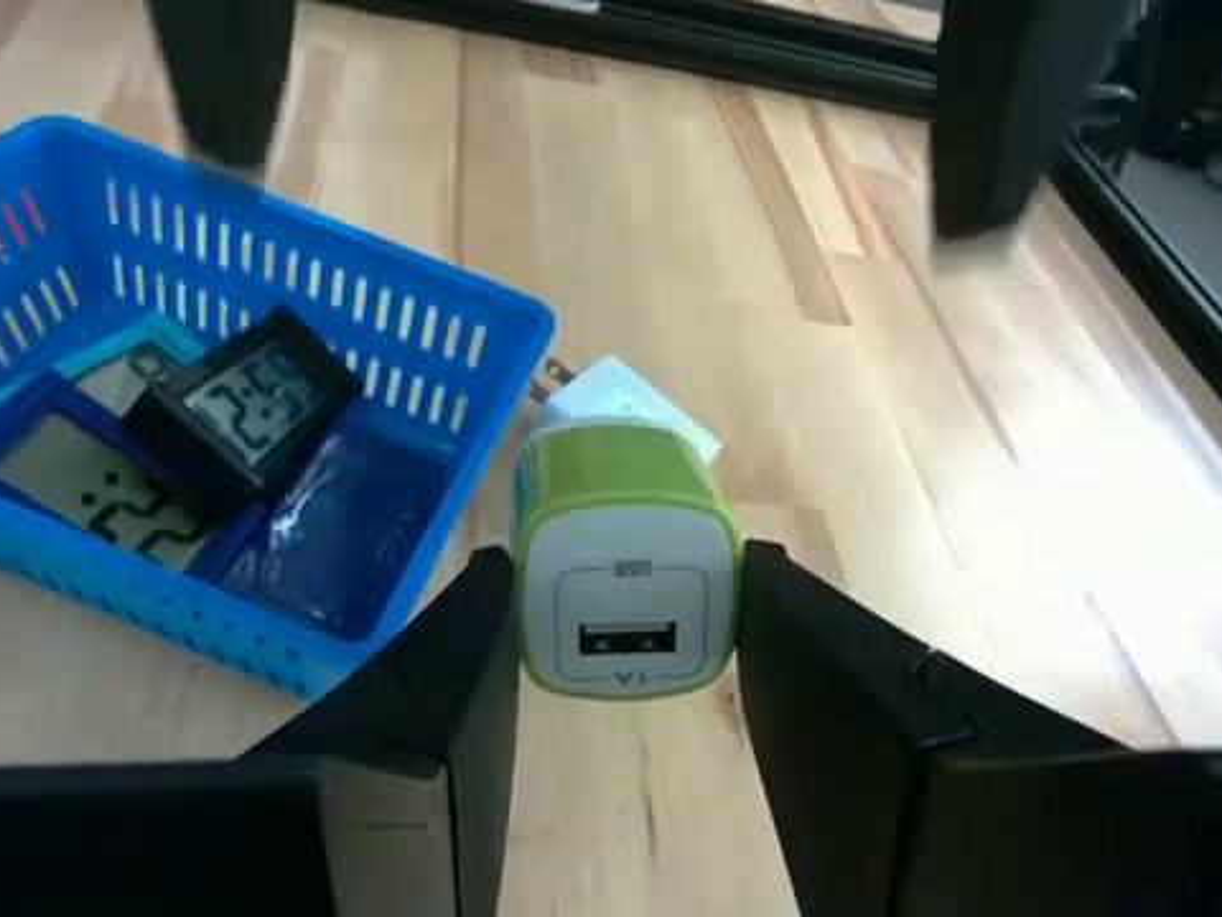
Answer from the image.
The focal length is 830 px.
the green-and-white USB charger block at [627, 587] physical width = 3 centimeters.
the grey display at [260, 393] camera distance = 22 centimeters.
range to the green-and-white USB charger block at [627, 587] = 10 centimeters.
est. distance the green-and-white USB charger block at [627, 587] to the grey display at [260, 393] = 15 centimeters.
